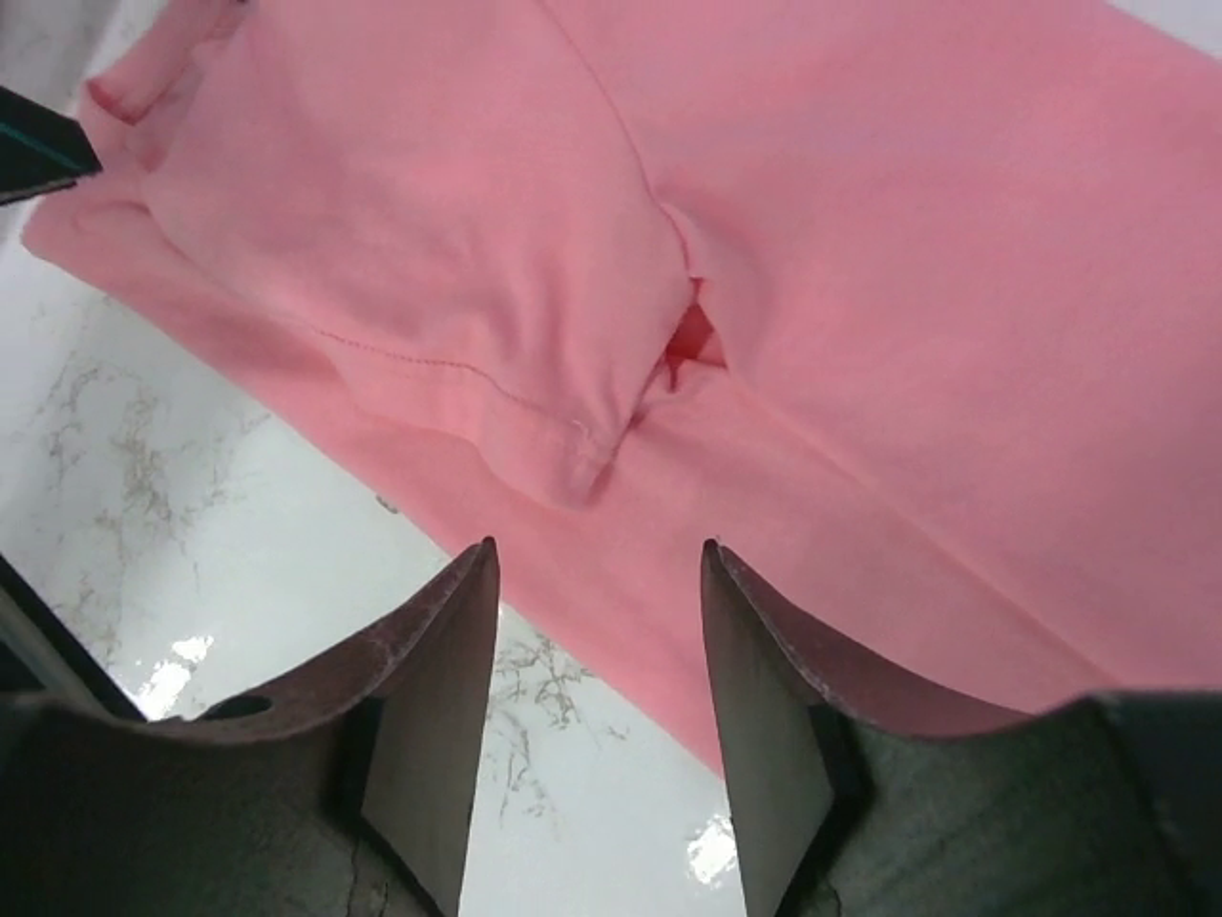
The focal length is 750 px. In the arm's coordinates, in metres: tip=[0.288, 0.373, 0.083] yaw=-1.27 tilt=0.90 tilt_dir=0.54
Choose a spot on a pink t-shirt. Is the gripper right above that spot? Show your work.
Pink t-shirt: at (440, 224)
Going straight down, the gripper lands at: (673, 530)
Gap right in the image ≈ -0.075 m
Gap up in the image ≈ 0.096 m
Image right, in the arm's axes = (cos(yaw), sin(yaw)) = (cos(-1.27), sin(-1.27)) = (0.296, -0.955)
Image up, in the arm's axes = (-sin(yaw), cos(yaw)) = (0.955, 0.296)
Move = gap right · image right + gap up · image up = -0.075 · (0.296, -0.955) + 0.096 · (0.955, 0.296) = (0.069, 0.100) m
New position = tip + move = (0.288, 0.373) + (0.069, 0.100) = (0.357, 0.473) m
Distance to move = √(0.069² + 0.100²) = 0.121 m
Lined up (within 0.02 m)? 0.121 ≥ 0.02, so no
